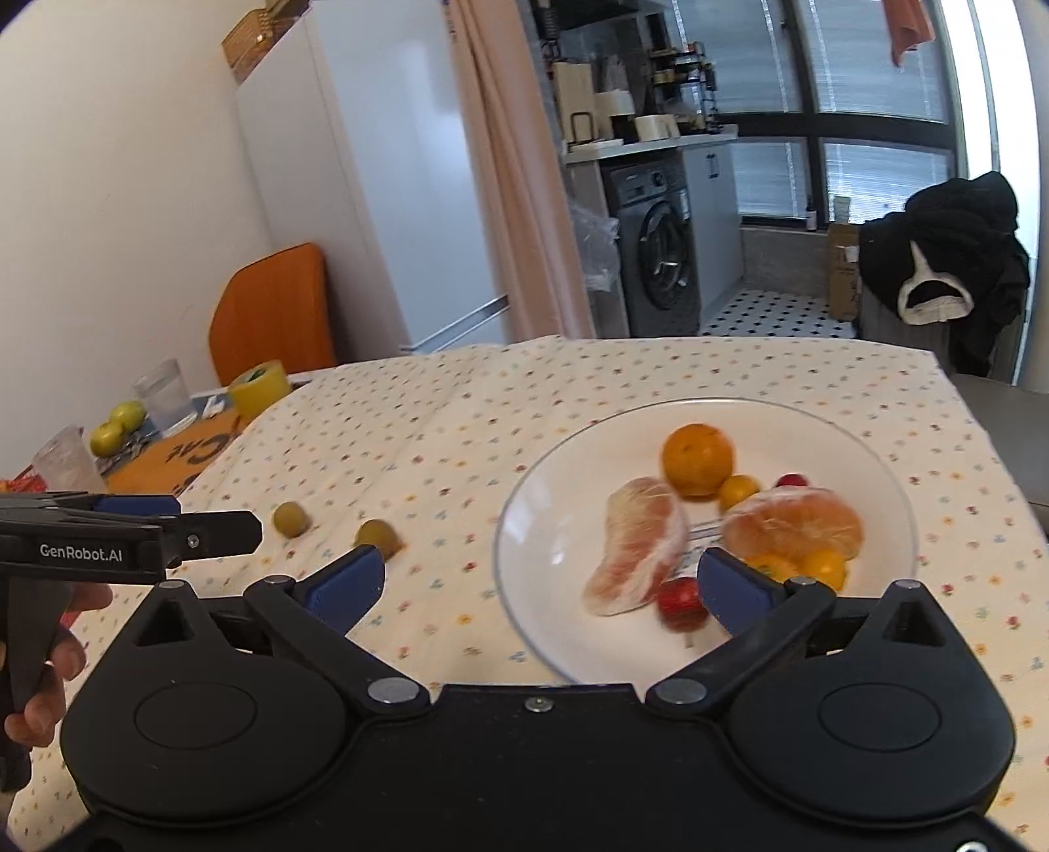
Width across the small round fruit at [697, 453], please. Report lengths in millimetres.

A grasp on the small round fruit at [697, 453] requires a jaw opening of about 40 mm.

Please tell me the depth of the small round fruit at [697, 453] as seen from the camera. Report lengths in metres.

The small round fruit at [697, 453] appears at a camera distance of 0.25 m.

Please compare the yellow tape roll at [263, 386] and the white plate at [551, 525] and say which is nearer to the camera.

Of the yellow tape roll at [263, 386] and the white plate at [551, 525], nearest the camera position is the white plate.

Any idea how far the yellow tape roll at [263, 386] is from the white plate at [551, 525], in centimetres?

Taking depth into account, the yellow tape roll at [263, 386] and the white plate at [551, 525] are 44 cm apart.

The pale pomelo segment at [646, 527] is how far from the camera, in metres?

Seen from the camera, the pale pomelo segment at [646, 527] lies at a depth of 0.24 m.

